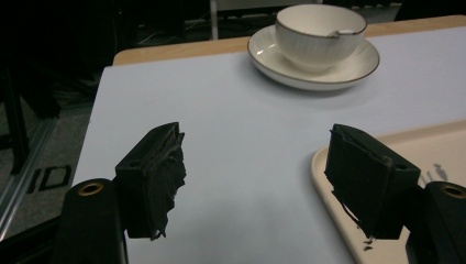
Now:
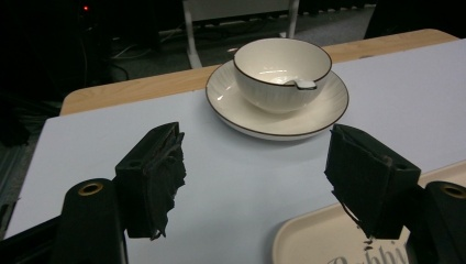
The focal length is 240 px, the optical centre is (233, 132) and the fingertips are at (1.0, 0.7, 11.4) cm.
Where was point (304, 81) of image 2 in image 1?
[344, 30]
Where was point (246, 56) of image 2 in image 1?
[288, 17]
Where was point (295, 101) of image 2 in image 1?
[331, 54]
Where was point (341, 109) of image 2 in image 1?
[372, 68]
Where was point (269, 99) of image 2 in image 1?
[308, 51]
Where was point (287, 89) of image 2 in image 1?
[326, 41]
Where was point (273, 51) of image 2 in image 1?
[311, 15]
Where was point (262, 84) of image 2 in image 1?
[303, 36]
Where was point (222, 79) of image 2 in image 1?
[260, 42]
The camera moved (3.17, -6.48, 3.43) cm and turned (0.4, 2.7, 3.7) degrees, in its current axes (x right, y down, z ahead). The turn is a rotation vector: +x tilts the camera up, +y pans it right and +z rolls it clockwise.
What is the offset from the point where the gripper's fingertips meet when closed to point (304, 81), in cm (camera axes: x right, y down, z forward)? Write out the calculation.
Match in image 1: (344, 30)
Lens distortion: small
With the camera's turn undone = (344, 30) rotated by (-0.4, -2.7, -3.7) degrees = (324, 28)
Disparity in y = 28 - 81 = -53 px
Pixels from centre = 28 - 132 = -104 px
Depth = (focal length · move down - pixels from centre · move ahead) / disparity = (240 · (-6.48) - (-104) · 3.43) / (-53) = (-1555.2 - (-356.72)) / (-53) = -1198.48 / (-53) = 22.6 cm
Right of the camera = (x - centre x) · depth / focal length = (304 - 233) · 22.6 / 240 = 6.7 cm
Down from the camera = (y - centre y) · depth / focal length = (81 - 132) · 22.6 / 240 = -4.8 cm
From the fingertips = (right, down, depth) - fingertips = (6.7, -4.8, 22.6) - (1.0, 0.7, 11.4) = (5.7, -5.5, 11.2) cm
Is that point where the fingertips would close? no
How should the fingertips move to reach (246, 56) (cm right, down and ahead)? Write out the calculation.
Match in image 1: (288, 17)
Lens distortion: small
With the camera's turn undone = (288, 17) rotated by (-0.4, -2.7, -3.7) degrees = (269, 17)
Disparity in y = 17 - 56 = -39 px
Pixels from centre = 17 - 132 = -115 px
Depth = (focal length · move down - pixels from centre · move ahead) / disparity = (240 · (-6.48) - (-115) · 3.43) / (-39) = (-1555.2 - (-394.45)) / (-39) = -1160.75 / (-39) = 29.8 cm
Right of the camera = (x - centre x) · depth / focal length = (246 - 233) · 29.8 / 240 = 1.6 cm
Down from the camera = (y - centre y) · depth / focal length = (56 - 132) · 29.8 / 240 = -9.4 cm
From the fingertips = (right, down, depth) - fingertips = (1.6, -9.4, 29.8) - (1.0, 0.7, 11.4) = (0.6, -10.1, 18.4) cm
Is that point where the fingertips would close? no
